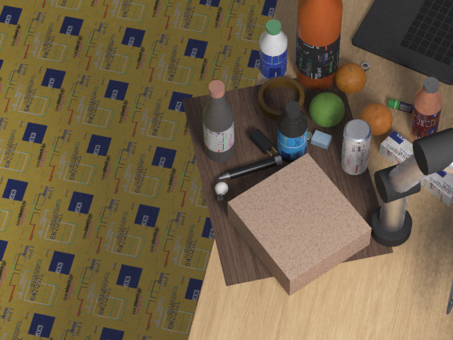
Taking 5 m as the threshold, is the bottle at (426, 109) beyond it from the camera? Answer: nope
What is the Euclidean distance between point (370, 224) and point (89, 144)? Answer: 1.27 m
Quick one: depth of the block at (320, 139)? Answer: It's roughly 3.07 m from the lens.
